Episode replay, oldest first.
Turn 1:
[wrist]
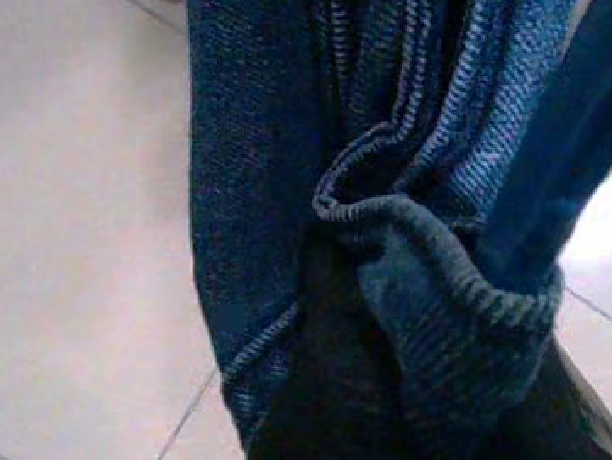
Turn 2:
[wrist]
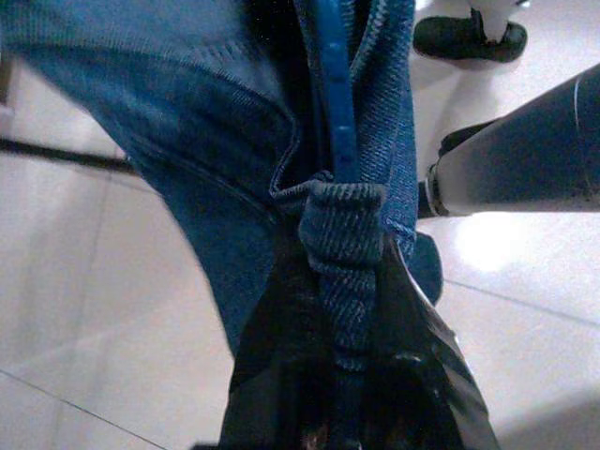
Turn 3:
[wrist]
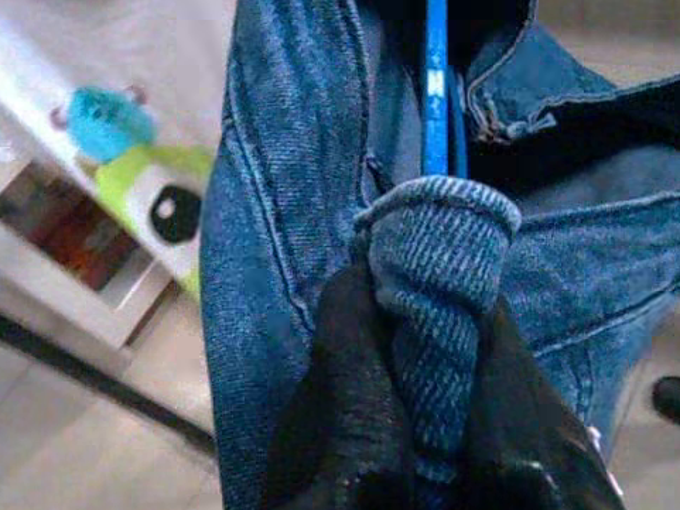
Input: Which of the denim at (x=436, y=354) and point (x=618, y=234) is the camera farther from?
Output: point (x=618, y=234)
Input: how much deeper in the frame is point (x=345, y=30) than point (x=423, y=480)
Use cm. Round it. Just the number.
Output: 6
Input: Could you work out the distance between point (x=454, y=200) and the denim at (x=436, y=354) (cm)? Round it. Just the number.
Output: 2
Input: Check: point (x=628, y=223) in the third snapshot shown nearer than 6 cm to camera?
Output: Nope
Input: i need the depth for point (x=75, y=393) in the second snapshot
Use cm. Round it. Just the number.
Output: 95
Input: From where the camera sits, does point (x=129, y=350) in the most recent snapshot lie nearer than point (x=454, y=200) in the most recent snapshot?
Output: Nope
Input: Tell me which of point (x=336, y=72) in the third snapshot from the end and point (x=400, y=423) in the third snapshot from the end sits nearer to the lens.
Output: point (x=400, y=423) in the third snapshot from the end
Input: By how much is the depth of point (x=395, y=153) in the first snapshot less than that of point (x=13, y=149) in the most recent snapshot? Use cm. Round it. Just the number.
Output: 48
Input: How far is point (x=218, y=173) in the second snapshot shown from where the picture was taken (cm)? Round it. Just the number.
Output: 13
